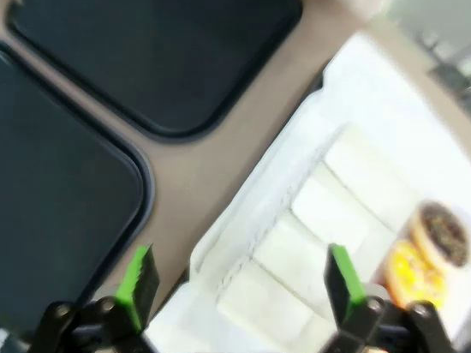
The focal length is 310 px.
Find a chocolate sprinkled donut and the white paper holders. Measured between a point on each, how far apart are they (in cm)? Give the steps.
Chocolate sprinkled donut: at (444, 232), depth ≈ 27.5 cm
White paper holders: at (318, 242), depth ≈ 26.0 cm
Offset in the image plane ≈ 15.3 cm
Depth offset = 27.5 - 26.0 = 1.5 cm
Total distance = √(offset in the image plane² + depth offset²) = √(15.3² + 1.5²) = 15.4 cm
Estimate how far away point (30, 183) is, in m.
0.284
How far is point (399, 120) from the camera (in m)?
0.320
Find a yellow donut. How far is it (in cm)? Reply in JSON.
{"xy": [403, 271], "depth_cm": 26.5}
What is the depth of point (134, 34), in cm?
32.0
